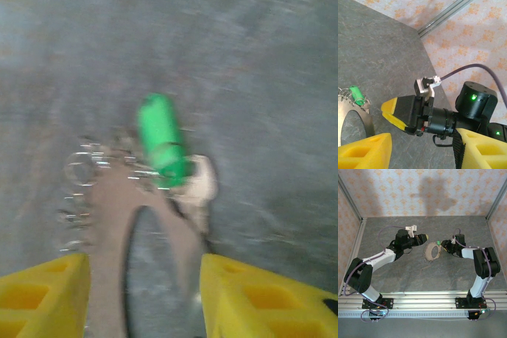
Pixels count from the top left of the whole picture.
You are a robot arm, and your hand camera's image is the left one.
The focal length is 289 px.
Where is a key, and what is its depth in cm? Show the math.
Location: (203, 185)
Edge pixels: (189, 218), (204, 156)
Size in pixels = √((204 − 189)² + (218 − 156)²) = 64 px
Actual size ≈ 3.0 cm
Distance from the camera = focal length × actual size ÷ size in pixels = 289 × 3.0 ÷ 64 = 13.5 cm
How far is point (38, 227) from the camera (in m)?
0.295
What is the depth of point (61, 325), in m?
0.065
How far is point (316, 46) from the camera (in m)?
0.087
